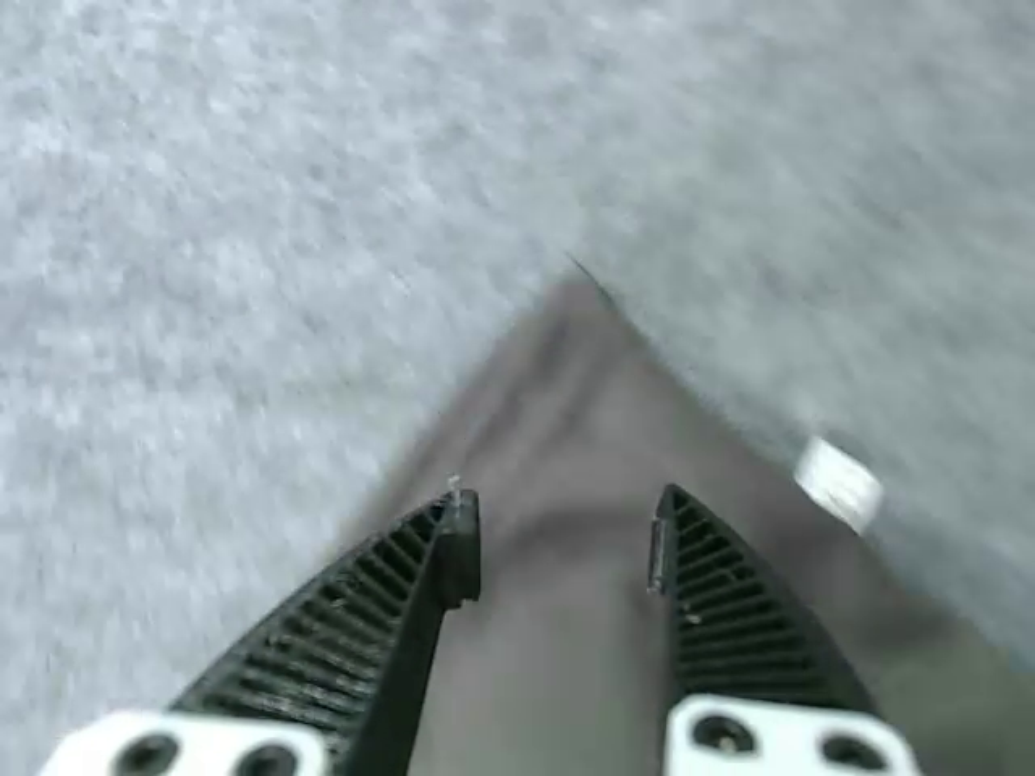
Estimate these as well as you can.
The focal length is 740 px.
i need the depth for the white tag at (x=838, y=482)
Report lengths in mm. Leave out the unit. 169
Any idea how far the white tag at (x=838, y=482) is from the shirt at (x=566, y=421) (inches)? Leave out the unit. 2.5
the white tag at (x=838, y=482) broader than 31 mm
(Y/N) N
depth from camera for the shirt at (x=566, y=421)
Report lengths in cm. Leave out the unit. 16.9
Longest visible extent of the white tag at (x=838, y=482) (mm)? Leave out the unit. 23
